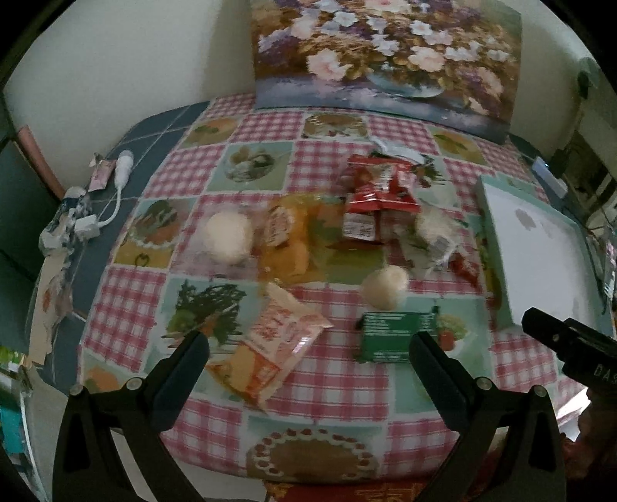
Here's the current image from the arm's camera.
Going by depth from the camera, is the spot at [168, 99] the nearer one relative to the spot at [112, 208]?
No

In the actual world, the spot at [152, 432] is how far from the spot at [445, 87]? No need to be exact.
Approximately 23 inches

I need to know if the spot at [228, 265] is closer than 20 inches to the camera.
Yes

i need the depth for the spot at [429, 214]
No need to be exact.
Approximately 8 inches

the depth at the spot at [445, 87]? No need to be exact.
Approximately 12 inches

